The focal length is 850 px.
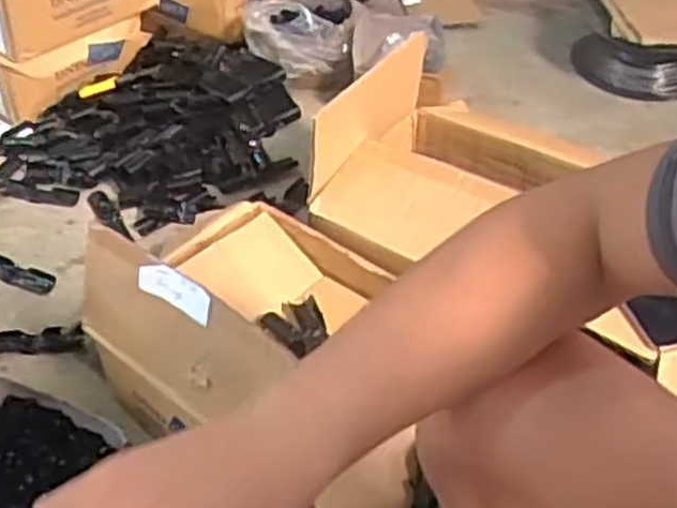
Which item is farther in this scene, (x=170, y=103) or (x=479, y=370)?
(x=170, y=103)

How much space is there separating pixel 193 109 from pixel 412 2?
630 mm

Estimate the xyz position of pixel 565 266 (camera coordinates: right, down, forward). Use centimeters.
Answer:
(11.9, 0.6, 45.3)

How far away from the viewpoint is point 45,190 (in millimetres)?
1295

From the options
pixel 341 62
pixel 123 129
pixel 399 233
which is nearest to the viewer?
pixel 399 233

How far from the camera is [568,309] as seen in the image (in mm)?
461

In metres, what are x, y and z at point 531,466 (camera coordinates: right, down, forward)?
(0.102, 0.112, 0.464)

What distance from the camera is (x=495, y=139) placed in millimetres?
1207

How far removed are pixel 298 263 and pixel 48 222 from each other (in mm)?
426

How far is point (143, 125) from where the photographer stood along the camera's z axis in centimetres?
131.5

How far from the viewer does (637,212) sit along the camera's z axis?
447mm

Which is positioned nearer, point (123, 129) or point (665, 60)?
point (123, 129)

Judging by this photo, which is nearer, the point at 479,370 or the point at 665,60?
the point at 479,370

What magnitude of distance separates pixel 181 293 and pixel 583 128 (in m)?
0.871

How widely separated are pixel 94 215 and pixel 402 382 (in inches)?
36.43

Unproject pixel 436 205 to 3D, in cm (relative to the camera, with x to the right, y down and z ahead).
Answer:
(11.8, -6.0, 103.1)

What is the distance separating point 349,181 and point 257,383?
0.374 metres

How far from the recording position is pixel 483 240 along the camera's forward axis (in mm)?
450

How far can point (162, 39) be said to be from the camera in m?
1.597

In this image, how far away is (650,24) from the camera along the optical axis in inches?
57.19

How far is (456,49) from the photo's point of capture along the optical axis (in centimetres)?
161.0

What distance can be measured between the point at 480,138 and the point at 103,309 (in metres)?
0.592

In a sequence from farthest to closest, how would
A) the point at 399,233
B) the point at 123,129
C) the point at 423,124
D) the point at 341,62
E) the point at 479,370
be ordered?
the point at 341,62 > the point at 123,129 > the point at 423,124 > the point at 399,233 > the point at 479,370
